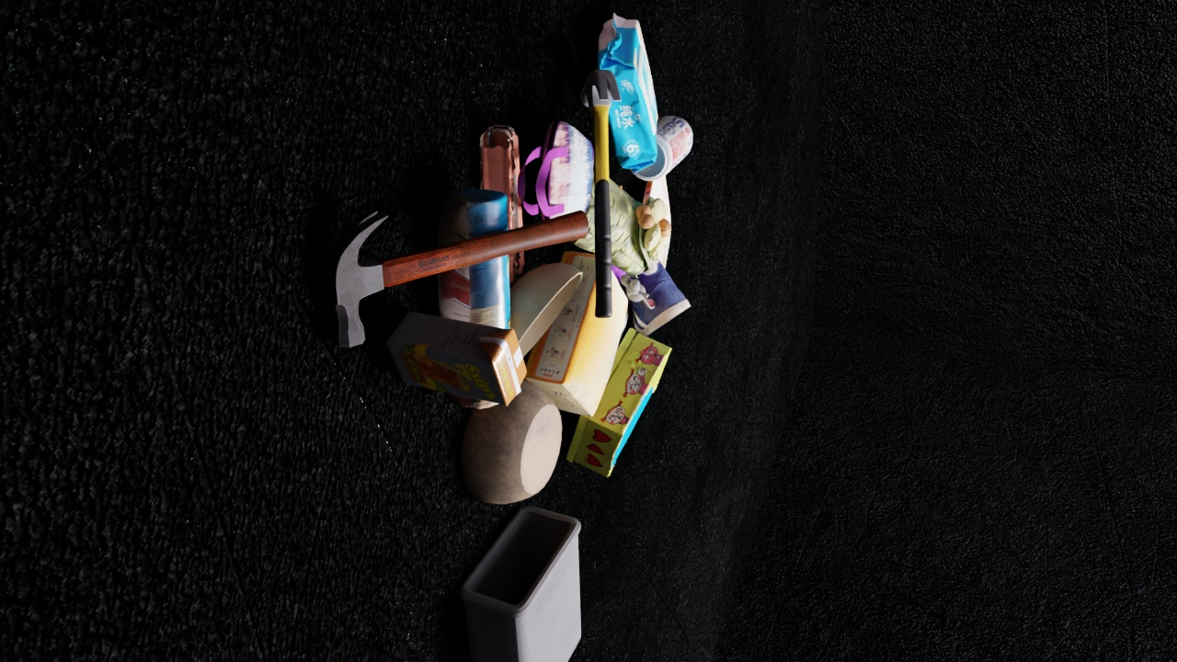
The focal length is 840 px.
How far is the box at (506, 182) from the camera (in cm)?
96.1
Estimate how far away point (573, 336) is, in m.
1.165
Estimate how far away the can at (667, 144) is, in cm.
138.3
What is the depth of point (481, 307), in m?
0.869
